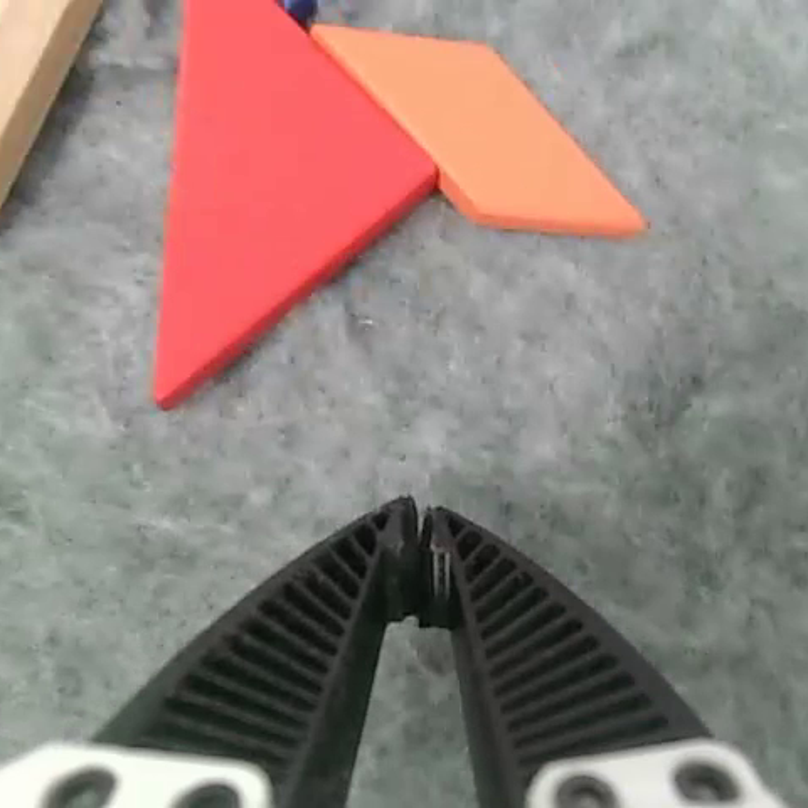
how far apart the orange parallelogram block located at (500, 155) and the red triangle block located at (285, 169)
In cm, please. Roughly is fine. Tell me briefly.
About 4 cm, straight-line.

